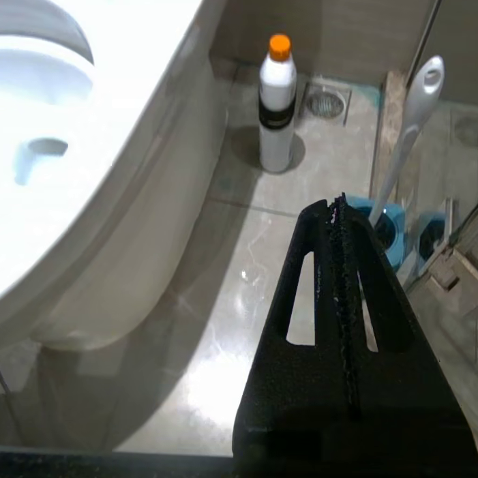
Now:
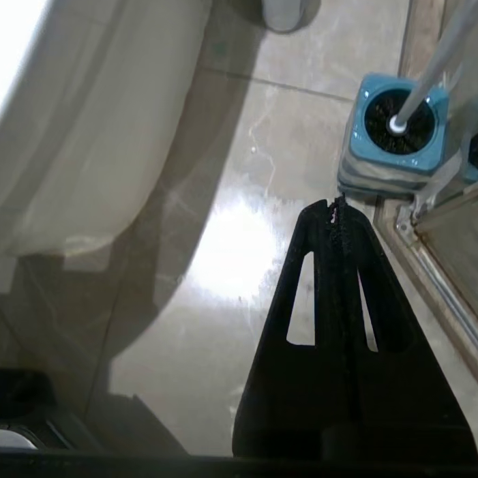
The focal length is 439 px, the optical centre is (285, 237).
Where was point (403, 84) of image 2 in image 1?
[371, 203]
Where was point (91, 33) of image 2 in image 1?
[148, 156]
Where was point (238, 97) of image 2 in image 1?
[239, 220]
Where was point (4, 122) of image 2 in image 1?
[93, 201]
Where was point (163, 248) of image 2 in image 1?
[168, 345]
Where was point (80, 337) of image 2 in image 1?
[82, 430]
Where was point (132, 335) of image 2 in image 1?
[132, 428]
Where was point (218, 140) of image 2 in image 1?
[221, 253]
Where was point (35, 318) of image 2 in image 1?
[41, 411]
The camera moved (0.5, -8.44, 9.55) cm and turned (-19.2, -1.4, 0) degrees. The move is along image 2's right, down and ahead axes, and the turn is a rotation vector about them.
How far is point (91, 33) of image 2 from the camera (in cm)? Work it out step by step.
Match in image 1: (148, 156)
Lens distortion: small
Corrected for the turn = (148, 156) rotated by (19.2, 1.4, 0) degrees = (143, -12)
Shift in x = 143 - 91 = 52 px
Pixels from centre = 143 - 285 = -142 px
Depth = (focal length * move right - pixels from centre * move ahead) / shift = (439 * 0.5 - (-142) * 9.55) / 52 = (219.5 - (-1356.1)) / 52 = 1575.6 / 52 = 30.3 cm
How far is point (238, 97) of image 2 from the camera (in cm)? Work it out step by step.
Match in image 1: (239, 220)
Lens distortion: small
Corrected for the turn = (239, 220) rotated by (19.2, 1.4, 0) degrees = (247, 65)
Shift in y = 65 - 97 = -32 px
Pixels from centre = 65 - 237 = -172 px
Depth = (focal length * move down - pixels from centre * move ahead) / shift = (439 * (-8.44) - (-172) * 9.55) / (-32) = (-3705.16 - (-1642.6)) / (-32) = -2062.56 / (-32) = 64.5 cm
